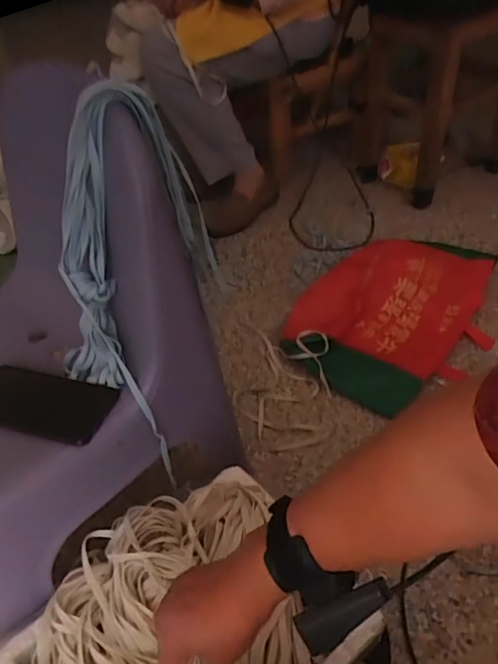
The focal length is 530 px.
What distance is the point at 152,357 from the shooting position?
59.4cm

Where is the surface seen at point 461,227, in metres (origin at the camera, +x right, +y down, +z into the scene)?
(0.486, -0.240, 1.212)

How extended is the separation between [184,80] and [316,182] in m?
0.412

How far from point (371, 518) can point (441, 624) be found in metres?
0.452

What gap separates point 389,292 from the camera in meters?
1.100

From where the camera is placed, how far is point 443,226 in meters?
1.222

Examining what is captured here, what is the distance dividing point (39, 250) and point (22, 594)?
45.7 cm

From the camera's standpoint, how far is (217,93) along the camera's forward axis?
122.7 centimetres

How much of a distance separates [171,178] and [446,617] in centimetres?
63.4

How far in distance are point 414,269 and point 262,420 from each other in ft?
1.518

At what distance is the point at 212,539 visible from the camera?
57.8 centimetres

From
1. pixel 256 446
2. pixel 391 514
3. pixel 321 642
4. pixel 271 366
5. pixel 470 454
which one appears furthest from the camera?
pixel 271 366

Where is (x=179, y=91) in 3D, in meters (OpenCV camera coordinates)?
(-0.162, -0.562, 1.235)

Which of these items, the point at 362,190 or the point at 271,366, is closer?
the point at 271,366

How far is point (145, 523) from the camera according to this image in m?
0.598

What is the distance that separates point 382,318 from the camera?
3.479 ft

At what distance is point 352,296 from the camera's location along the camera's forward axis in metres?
1.114

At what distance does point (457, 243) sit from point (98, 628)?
3.305 feet

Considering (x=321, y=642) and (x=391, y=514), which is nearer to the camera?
(x=391, y=514)

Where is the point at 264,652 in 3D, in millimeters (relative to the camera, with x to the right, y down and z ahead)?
(15, 312, 514)

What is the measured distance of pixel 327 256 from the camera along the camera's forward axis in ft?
3.952

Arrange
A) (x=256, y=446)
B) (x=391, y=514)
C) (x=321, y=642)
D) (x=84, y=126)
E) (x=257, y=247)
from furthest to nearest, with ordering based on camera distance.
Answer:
(x=257, y=247), (x=256, y=446), (x=84, y=126), (x=321, y=642), (x=391, y=514)

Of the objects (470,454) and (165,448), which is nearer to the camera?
(470,454)
